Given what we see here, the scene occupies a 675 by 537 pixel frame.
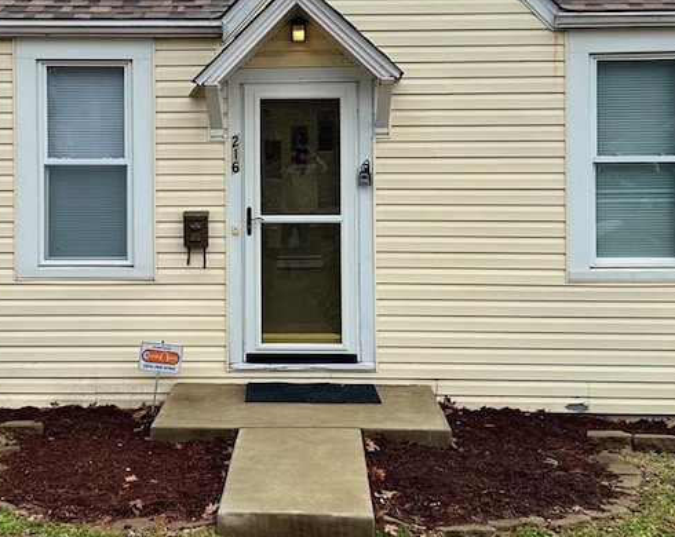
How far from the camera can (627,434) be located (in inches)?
256

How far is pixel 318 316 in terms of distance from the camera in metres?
6.78

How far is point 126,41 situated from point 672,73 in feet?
13.9

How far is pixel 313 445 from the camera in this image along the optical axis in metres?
5.40

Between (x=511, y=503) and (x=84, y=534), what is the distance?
2344 mm

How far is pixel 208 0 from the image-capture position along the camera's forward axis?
6380 mm

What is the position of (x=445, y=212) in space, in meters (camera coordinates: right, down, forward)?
(0.82, -0.45, 6.68)

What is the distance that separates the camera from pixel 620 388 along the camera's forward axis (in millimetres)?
6949

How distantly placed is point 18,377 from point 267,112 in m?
2.91

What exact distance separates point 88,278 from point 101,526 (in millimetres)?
2450

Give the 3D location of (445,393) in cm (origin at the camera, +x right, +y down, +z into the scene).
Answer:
(80, 94, 684)

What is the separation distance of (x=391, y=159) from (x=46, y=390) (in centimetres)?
330

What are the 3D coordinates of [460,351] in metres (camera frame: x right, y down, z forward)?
(0.92, 0.62, 6.82)

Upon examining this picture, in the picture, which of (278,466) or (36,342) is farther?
(36,342)

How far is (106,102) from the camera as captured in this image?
6.33 meters

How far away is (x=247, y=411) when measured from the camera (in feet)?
19.8

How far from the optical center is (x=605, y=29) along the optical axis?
6525 millimetres

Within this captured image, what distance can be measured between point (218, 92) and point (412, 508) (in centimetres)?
318

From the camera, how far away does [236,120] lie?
21.0ft

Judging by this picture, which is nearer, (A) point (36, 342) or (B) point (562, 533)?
(B) point (562, 533)

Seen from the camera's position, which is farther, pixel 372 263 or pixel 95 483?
pixel 372 263
